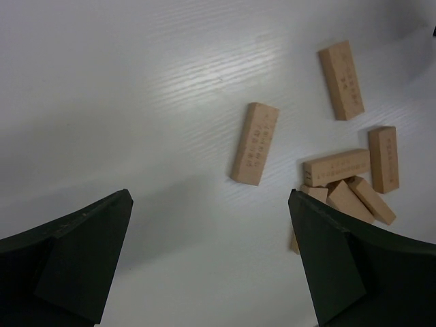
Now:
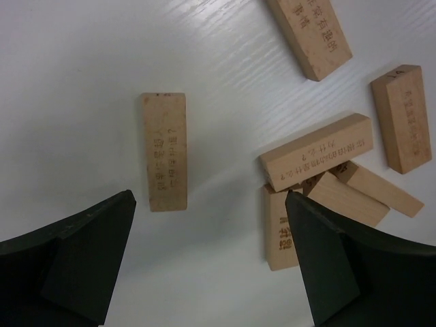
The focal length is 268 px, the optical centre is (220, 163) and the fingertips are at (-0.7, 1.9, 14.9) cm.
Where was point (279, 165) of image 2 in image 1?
[318, 168]
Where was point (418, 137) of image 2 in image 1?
[393, 170]
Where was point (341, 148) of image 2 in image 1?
[353, 165]
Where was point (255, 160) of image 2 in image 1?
[301, 164]
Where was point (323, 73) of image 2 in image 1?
[349, 116]
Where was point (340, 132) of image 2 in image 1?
[354, 155]
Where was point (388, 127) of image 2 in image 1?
[377, 160]
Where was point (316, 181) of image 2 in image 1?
[336, 185]
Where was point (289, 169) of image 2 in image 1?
[323, 172]
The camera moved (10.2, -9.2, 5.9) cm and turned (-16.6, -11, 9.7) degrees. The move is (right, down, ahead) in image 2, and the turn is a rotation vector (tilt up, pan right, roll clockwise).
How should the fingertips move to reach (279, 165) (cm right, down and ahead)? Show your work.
Match in image 1: (318, 168)
Lens distortion: small
Corrected for the turn = (318, 168) rotated by (16.6, 11, -9.7) degrees = (381, 61)
Shift in y = 61 - 165 = -104 px
Pixels from centre = 61 - 163 = -102 px
Depth = (focal length * move down - pixels from centre * move ahead) / shift = (268 * (-9.2) - (-102) * 5.9) / (-104) = (-2465.6 - (-601.8)) / (-104) = -1863.8 / (-104) = 17.9 cm
Right of the camera = (x - centre x) * depth / focal length = (279 - 220) * 17.9 / 268 = 3.9 cm
Down from the camera = (y - centre y) * depth / focal length = (165 - 163) * 17.9 / 268 = 0.1 cm
From the fingertips = (right, down, depth) - fingertips = (3.9, 0.1, 17.9) - (-0.7, 1.9, 14.9) = (4.6, -1.8, 3.0) cm
Between the fingers? no
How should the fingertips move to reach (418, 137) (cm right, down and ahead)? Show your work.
Match in image 1: (393, 170)
Lens distortion: small
Corrected for the turn = (393, 170) rotated by (16.6, 11, -9.7) degrees = (482, 43)
Shift in y = 43 - 137 = -94 px
Pixels from centre = 43 - 163 = -120 px
Depth = (focal length * move down - pixels from centre * move ahead) / shift = (268 * (-9.2) - (-120) * 5.9) / (-94) = (-2465.6 - (-708)) / (-94) = -1757.6 / (-94) = 18.7 cm
Right of the camera ~ 14.0 cm
Down from the camera ~ -1.8 cm
From the fingertips = (right, down, depth) - fingertips = (14.0, -1.8, 18.7) - (-0.7, 1.9, 14.9) = (14.7, -3.7, 3.8) cm
Between the fingers? no
